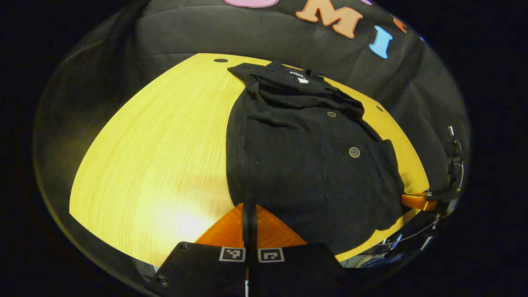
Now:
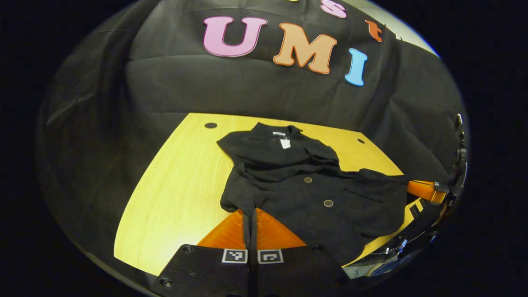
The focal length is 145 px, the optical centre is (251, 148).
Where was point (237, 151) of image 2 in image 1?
[251, 71]
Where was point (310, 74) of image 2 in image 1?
[333, 34]
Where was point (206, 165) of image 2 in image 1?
[211, 85]
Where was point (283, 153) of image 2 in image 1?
[303, 84]
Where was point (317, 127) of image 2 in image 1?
[336, 83]
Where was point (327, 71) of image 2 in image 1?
[351, 36]
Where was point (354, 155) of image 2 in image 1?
[373, 116]
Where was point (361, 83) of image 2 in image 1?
[385, 56]
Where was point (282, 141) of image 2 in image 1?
[299, 79]
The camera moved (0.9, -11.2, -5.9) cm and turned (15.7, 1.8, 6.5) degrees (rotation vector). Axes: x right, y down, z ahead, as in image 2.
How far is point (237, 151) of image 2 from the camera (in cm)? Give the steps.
In image 1: (251, 71)
Lens distortion: too large to triangulate
Depth ≈ 38.5 cm
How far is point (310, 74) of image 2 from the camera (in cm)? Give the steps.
In image 1: (333, 34)
Lens distortion: too large to triangulate
Depth ≈ 61.9 cm
